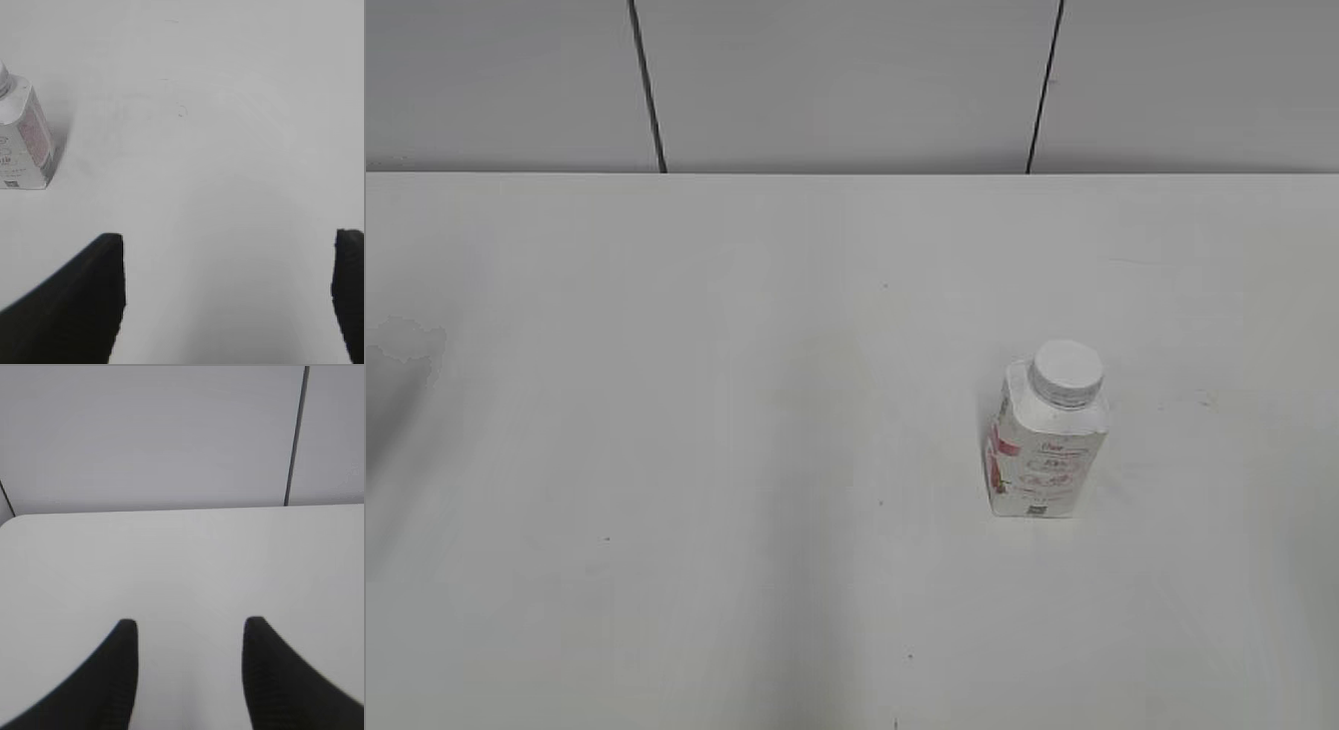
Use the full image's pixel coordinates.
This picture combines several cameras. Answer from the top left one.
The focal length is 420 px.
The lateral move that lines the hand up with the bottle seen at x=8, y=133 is 0.174 meters left.
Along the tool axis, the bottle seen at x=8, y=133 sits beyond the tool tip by 0.229 meters.
